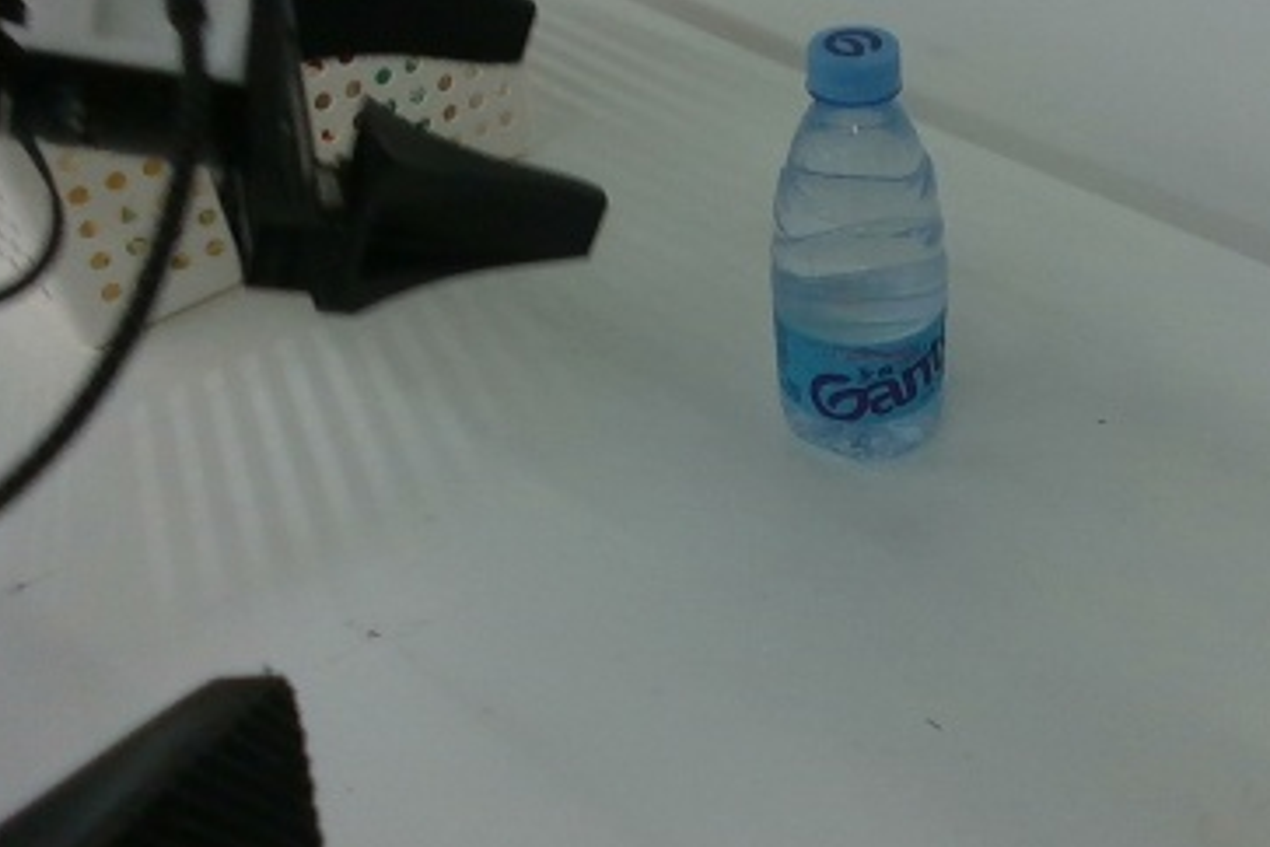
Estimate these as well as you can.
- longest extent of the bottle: 0.16 meters.
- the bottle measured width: 0.06 meters.
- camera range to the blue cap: 0.53 meters.
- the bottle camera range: 0.56 meters.
